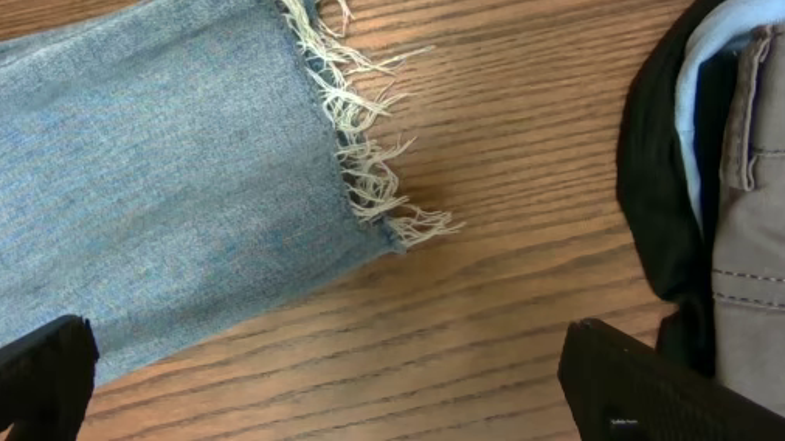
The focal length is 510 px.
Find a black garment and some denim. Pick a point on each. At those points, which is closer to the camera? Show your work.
Black garment: at (675, 252), depth ≈ 18.2 cm
Denim: at (89, 174), depth ≈ 21.3 cm
Compare the depths: 18.2 < 21.3
Closer to the camera: black garment
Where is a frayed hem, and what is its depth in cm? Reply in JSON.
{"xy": [416, 224], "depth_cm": 20.0}
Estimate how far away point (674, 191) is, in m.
0.181
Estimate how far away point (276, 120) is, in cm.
20.2
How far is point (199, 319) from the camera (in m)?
0.210
